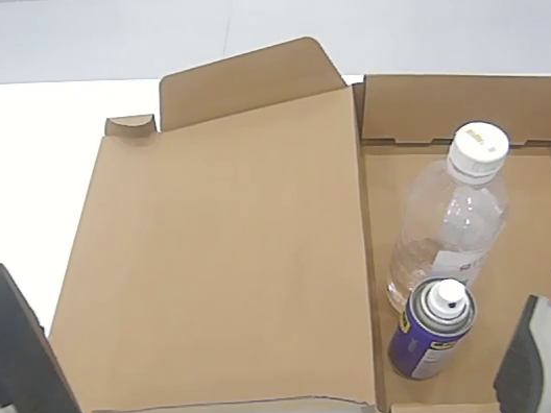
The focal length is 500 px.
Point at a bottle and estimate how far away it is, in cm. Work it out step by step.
Position in the image: (455, 202)
Opposite edges: (405, 207), (500, 232)
Size in pixels = sqrt((500 - 405)**2 + (232 - 207)**2) = 98 px
True size ~ 6.1 cm
Depth = focal length * true size / size in pixels = 500 * 6.1 / 98 = 31.1 cm
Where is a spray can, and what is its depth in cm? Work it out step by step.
Position in the image: (436, 317)
Opposite edges: (402, 312), (457, 343)
Size in pixels = sqrt((457 - 402)**2 + (343 - 312)**2) = 63 px
True size ~ 3.9 cm
Depth = focal length * true size / size in pixels = 500 * 3.9 / 63 = 31.0 cm
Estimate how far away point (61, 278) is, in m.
0.457
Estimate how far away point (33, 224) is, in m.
0.490
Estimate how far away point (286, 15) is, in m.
1.976
